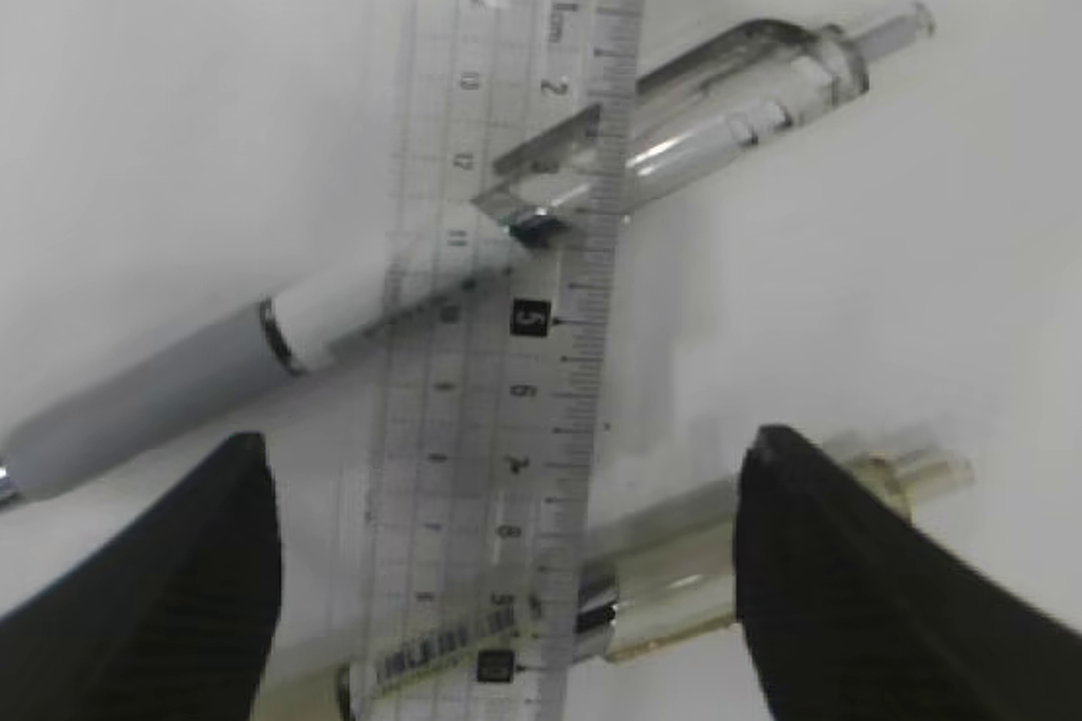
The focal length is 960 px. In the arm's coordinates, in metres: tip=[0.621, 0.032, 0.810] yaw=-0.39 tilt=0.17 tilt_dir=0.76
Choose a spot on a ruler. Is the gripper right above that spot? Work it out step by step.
Ruler: at (510, 274)
Spot straight below the gripper: (495, 407)
Gap right in the image ~ 0.002 m
Gap up in the image ~ 0.021 m
Image right, in the arm's axes = (cos(yaw), sin(yaw)) = (cos(-0.39), sin(-0.39)) = (0.925, -0.380)
Image up, in the arm's axes = (-sin(yaw), cos(yaw)) = (0.380, 0.925)
Move = gap right * image right + gap up * image up = 0.002 * (0.925, -0.380) + 0.021 * (0.380, 0.925) = (0.010, 0.019) m
New position = tip + move = (0.621, 0.032) + (0.010, 0.019) = (0.631, 0.051) m
Length of the move = sqrt(0.010**2 + 0.019**2) = 0.021 m
Lined up (within 0.02 m)? 0.021 >= 0.02, so no
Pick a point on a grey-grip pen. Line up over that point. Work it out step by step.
Grey-grip pen: at (334, 323)
Spot straight below the gripper: (495, 407)
Gap right in the image ~ -0.021 m
Gap up in the image ~ 0.015 m
Image right, in the arm's axes = (cos(yaw), sin(yaw)) = (cos(-0.39), sin(-0.39)) = (0.925, -0.380)
Image up, in the arm's axes = (-sin(yaw), cos(yaw)) = (0.380, 0.925)
Move = gap right * image right + gap up * image up = -0.021 * (0.925, -0.380) + 0.015 * (0.380, 0.925) = (-0.014, 0.022) m
New position = tip + move = (0.621, 0.032) + (-0.014, 0.022) = (0.607, 0.054) m
Length of the move = sqrt((-0.014)**2 + 0.022**2) = 0.026 m
Already lined up (within 0.02 m)? 0.026 >= 0.02, so no
